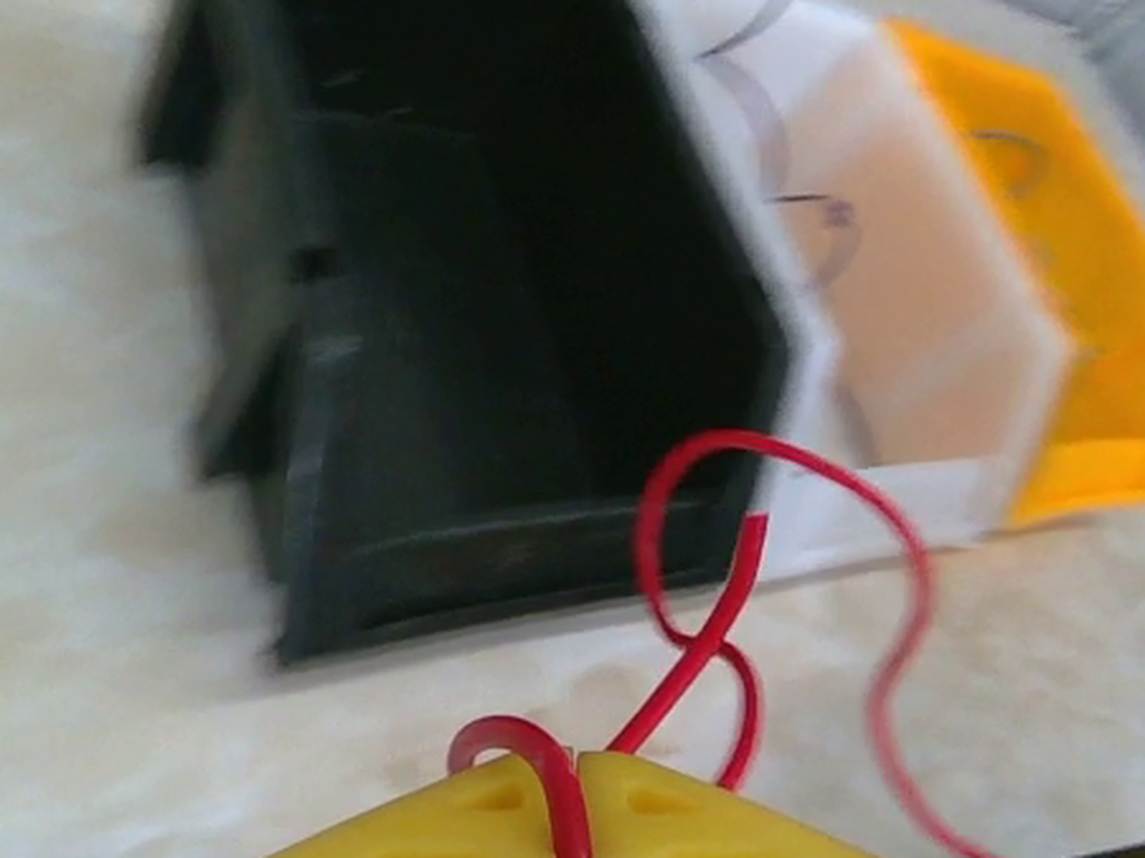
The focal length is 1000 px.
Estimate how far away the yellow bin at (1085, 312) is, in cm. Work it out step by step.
Physical span: about 18.2 cm
Edges: (1028, 69), (1131, 501)
Span in the image = sqrt((1131 - 1028)^2 + (501 - 69)^2) = 444 px
Distance from the camera = focal length * physical span / span in the image = 1000 * 18.2 / 444 = 41.0 cm
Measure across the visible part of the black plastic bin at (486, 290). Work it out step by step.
Physical span: about 12.4 cm
Edges: (202, 250), (694, 151)
Span in the image = sqrt((694 - 202)^2 + (250 - 151)^2) = 502 px
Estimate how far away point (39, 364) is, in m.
0.22
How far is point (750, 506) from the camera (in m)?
0.25
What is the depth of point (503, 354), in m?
0.29
